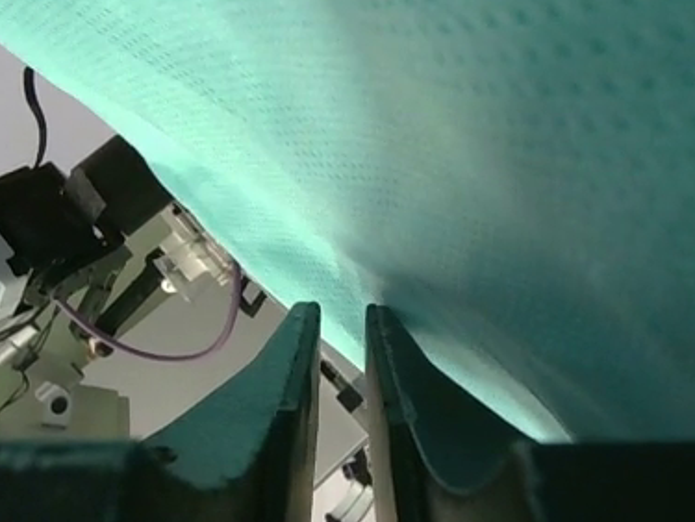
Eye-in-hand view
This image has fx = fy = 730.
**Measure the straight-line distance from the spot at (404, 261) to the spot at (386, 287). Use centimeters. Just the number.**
1.6

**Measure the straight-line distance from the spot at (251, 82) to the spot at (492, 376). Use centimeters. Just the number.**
7.0

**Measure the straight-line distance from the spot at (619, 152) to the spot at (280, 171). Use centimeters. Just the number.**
7.6

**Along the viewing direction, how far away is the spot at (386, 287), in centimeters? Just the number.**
14.3

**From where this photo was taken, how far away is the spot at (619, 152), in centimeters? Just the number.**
7.5

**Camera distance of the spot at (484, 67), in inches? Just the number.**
3.2

